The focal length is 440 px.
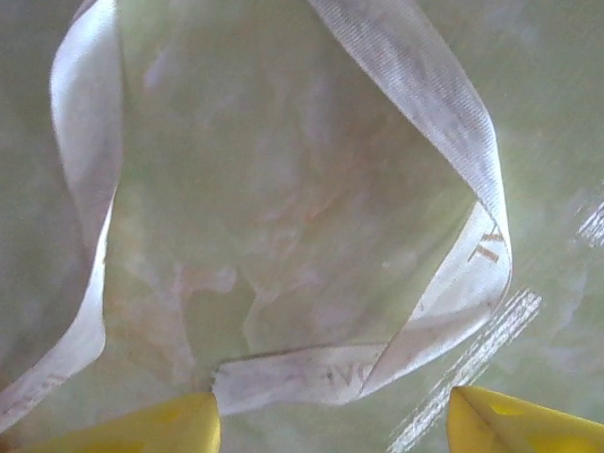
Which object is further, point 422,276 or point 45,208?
point 45,208

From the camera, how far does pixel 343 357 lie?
0.557 ft

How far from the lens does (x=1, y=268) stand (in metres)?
0.188

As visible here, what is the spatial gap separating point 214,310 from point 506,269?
4.30 inches

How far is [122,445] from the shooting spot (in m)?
0.072

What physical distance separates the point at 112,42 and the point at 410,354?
0.150 metres

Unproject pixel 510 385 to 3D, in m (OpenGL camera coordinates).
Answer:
(0.078, -0.060, -0.159)

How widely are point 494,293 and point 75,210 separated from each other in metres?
0.158

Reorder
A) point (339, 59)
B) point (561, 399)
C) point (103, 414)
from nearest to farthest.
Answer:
point (339, 59)
point (561, 399)
point (103, 414)

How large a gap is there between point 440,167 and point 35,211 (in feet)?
0.502

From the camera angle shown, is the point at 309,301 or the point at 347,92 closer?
the point at 347,92

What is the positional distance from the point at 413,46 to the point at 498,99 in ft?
0.099

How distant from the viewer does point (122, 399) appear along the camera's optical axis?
0.655 ft

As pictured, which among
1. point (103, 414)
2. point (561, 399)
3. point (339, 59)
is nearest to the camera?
point (339, 59)

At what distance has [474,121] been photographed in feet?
0.437

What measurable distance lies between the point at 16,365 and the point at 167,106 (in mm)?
146

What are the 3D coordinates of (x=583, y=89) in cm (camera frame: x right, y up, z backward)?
(8.2, 4.0, -12.4)

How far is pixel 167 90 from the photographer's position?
0.150 metres

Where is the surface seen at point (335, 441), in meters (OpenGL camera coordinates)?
(0.014, -0.092, -0.184)

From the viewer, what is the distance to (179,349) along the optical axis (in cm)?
18.4

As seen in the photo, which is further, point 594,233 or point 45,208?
point 45,208

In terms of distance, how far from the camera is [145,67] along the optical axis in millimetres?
149

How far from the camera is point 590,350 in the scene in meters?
0.149
